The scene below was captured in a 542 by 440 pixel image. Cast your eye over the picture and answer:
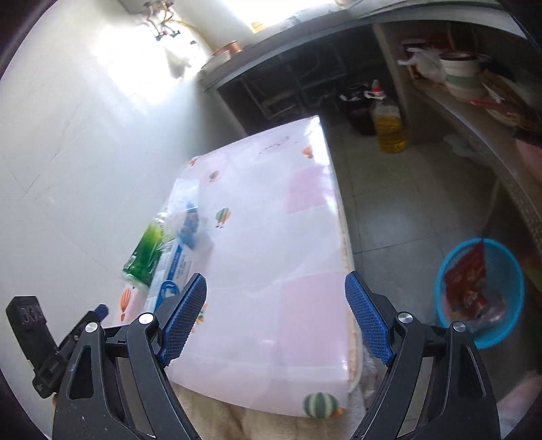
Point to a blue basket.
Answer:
[516,290]

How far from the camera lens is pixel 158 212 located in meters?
0.652

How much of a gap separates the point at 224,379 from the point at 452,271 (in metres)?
0.480

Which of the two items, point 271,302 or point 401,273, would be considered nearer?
point 271,302

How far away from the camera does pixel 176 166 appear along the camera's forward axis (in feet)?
2.570

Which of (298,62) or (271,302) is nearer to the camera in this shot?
(271,302)

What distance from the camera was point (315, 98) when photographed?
49.47 inches

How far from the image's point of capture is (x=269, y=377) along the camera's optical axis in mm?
153

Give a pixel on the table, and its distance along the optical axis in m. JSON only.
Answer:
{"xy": [271, 237], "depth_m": 0.276}

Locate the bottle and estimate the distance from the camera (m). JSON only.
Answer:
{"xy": [147, 254], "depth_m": 0.371}

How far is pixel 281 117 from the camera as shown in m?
1.516

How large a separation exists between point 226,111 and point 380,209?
1.041 metres

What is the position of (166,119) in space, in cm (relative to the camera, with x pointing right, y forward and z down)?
(-49.0, 74.9, -45.8)

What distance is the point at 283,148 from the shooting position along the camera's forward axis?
0.430 m

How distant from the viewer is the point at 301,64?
1.054 metres

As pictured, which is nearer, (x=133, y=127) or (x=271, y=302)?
(x=271, y=302)

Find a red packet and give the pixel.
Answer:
(466, 274)

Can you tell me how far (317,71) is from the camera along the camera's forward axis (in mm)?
1080

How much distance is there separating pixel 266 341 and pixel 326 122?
5.036 ft

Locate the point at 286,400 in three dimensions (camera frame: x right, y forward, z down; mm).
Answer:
(8, 131, 153)

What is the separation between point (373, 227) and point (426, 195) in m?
0.271
